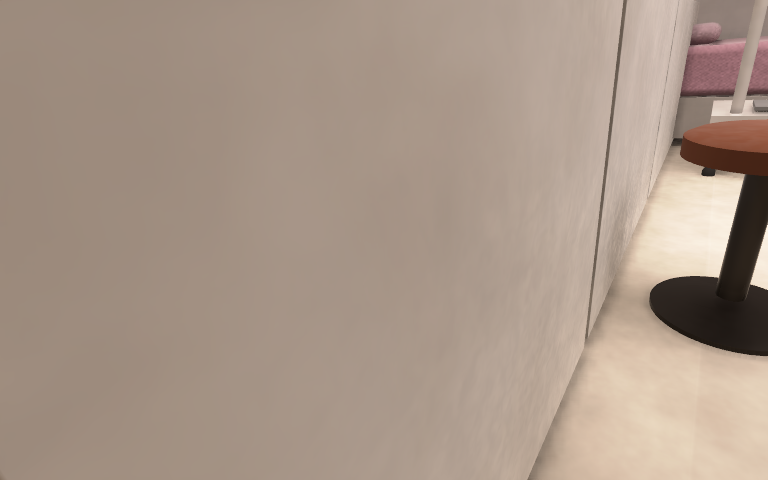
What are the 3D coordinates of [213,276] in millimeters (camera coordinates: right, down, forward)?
(-74, 16, 184)

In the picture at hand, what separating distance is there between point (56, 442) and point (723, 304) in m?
1.53

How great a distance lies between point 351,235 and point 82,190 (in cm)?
14.2

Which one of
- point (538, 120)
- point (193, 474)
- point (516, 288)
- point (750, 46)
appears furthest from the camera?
point (750, 46)

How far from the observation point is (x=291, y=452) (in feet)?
0.80

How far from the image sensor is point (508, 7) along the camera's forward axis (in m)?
0.39

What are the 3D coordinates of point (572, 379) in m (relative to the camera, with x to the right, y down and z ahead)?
(0.470, 0.348, 1.055)

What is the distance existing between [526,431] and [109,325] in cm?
73.9

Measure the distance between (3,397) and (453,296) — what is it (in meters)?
0.32

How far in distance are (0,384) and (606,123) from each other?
968 millimetres

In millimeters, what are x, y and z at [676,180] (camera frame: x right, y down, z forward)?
(1568, -319, 2270)

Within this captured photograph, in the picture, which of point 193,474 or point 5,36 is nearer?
point 5,36

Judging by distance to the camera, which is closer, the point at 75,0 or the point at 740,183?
the point at 75,0

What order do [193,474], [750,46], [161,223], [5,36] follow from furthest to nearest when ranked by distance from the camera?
[750,46] > [193,474] > [161,223] > [5,36]

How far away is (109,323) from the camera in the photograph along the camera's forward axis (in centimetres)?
15.3

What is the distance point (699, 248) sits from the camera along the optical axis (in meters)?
1.58

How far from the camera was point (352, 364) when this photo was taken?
0.918 feet

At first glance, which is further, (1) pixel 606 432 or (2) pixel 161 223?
(1) pixel 606 432

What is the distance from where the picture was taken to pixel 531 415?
74.4 cm

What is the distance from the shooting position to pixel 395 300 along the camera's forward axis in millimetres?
310

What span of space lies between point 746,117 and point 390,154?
8.525 ft

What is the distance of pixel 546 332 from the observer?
732 mm

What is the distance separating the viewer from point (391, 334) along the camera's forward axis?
1.029 ft
